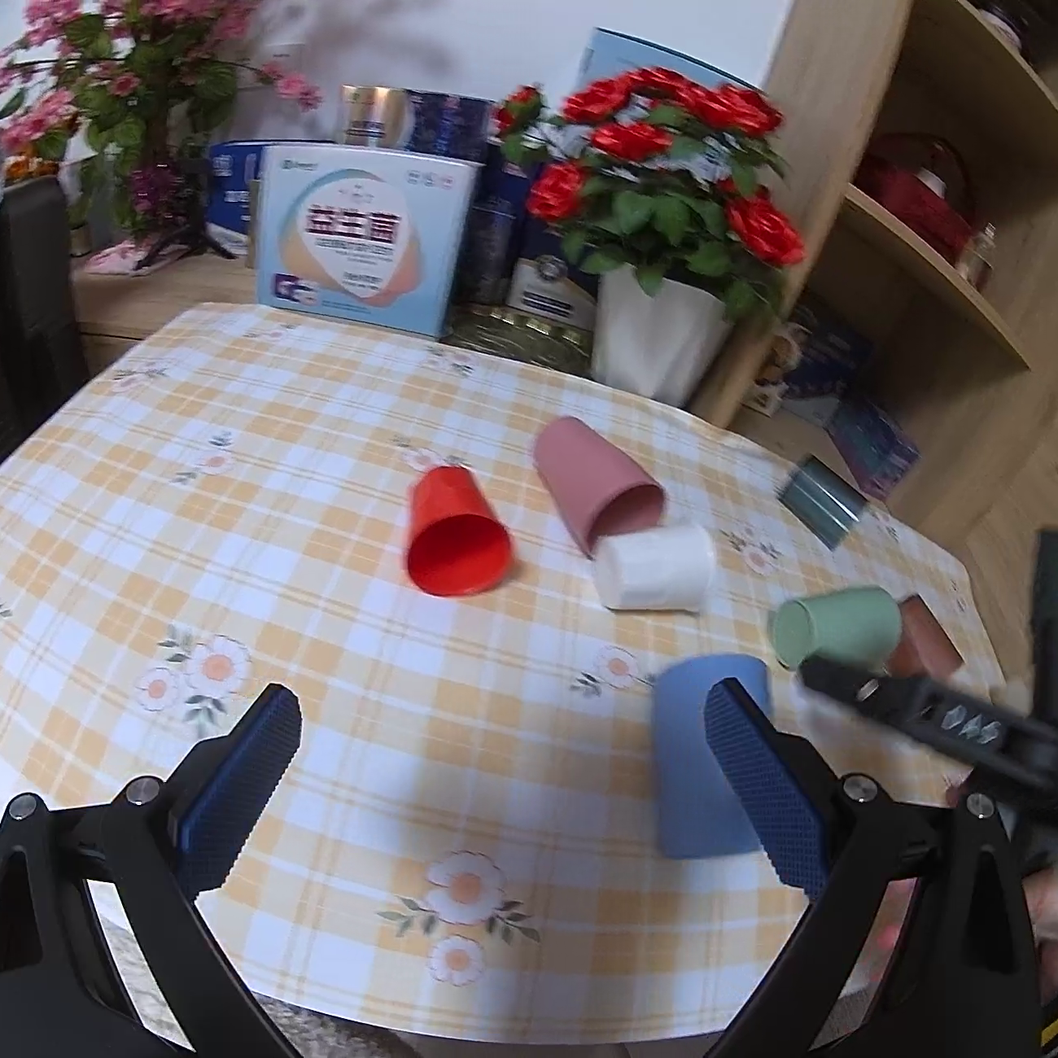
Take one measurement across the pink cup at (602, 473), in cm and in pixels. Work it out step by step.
True size ≈ 6.7 cm
Opposite edges: (553, 500), (632, 458)
Size in the image = sqrt((632 - 553)^2 + (500 - 458)^2) = 89 px
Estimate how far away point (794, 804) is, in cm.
6.7
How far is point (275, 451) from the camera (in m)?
0.369
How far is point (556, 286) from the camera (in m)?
0.726
